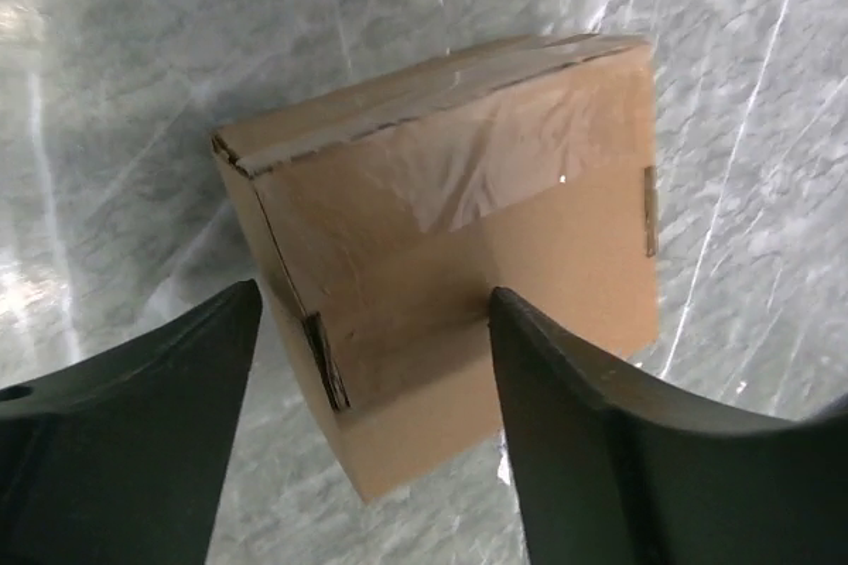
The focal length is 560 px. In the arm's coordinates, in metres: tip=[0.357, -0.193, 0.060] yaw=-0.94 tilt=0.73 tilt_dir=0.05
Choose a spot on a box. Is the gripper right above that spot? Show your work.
Box: at (393, 197)
Spot straight below the gripper: (371, 295)
Error right in the picture ≈ 0.000 m
Error up in the picture ≈ 0.030 m
Picture right, in the arm's axes = (cos(yaw), sin(yaw)) = (cos(-0.94), sin(-0.94)) = (0.590, -0.808)
Picture up, in the arm's axes = (-sin(yaw), cos(yaw)) = (0.808, 0.590)
Move = error right · picture right + error up · picture up = 0.000 · (0.590, -0.808) + 0.030 · (0.808, 0.590) = (0.024, 0.018) m
Target = tip + move = (0.357, -0.193) + (0.024, 0.018) = (0.381, -0.175) m
Length of the move = √(0.024² + 0.018²) = 0.030 m
Lined up (within 0.02 m)? 0.030 ≥ 0.02, so no
